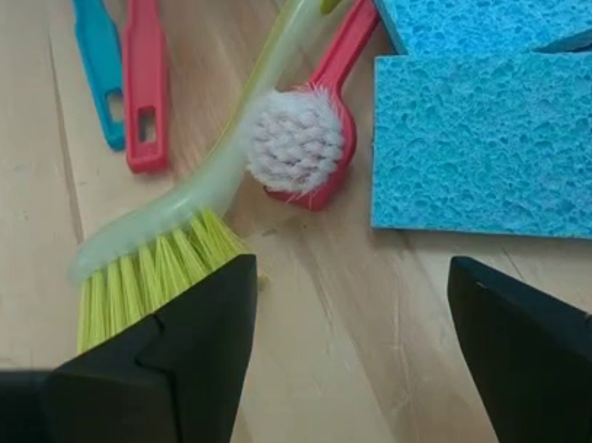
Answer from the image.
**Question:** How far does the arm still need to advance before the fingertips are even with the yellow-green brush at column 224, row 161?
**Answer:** approx. 0.075 metres

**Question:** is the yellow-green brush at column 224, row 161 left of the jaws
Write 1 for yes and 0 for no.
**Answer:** 1

